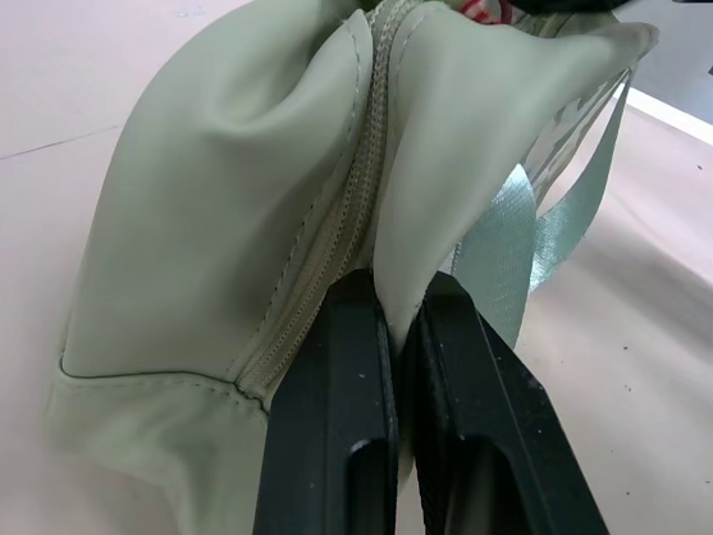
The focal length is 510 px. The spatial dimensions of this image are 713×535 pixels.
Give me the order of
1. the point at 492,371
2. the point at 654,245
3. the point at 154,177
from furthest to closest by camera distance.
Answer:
the point at 654,245, the point at 154,177, the point at 492,371

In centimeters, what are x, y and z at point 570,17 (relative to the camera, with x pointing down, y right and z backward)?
(-5.4, 4.6, -10.9)

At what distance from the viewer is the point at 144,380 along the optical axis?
0.102 meters

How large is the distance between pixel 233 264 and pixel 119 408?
4.1 centimetres

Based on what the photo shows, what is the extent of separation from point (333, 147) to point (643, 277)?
0.303 meters

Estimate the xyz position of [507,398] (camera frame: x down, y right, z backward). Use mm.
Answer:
(16, 19, -64)

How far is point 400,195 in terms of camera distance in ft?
0.256

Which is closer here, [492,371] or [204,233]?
[492,371]

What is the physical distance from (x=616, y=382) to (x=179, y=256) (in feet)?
0.756

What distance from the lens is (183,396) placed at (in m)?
0.106

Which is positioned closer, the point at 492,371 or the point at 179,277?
the point at 492,371

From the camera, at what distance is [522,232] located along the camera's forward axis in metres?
0.113

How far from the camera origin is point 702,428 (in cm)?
24.2

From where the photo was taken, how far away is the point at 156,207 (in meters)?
0.090

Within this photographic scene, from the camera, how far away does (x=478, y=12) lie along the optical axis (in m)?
0.103

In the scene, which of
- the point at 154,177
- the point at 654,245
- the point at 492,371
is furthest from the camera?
the point at 654,245

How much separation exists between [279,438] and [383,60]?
0.065m

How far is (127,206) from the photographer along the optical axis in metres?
0.089

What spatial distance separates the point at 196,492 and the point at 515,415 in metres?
0.079

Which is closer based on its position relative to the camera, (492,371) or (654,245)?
(492,371)

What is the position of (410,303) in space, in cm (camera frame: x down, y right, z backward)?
(0.5, 0.8, -7.5)

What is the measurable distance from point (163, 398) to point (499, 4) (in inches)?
4.29

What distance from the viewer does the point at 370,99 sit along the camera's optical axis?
90 mm
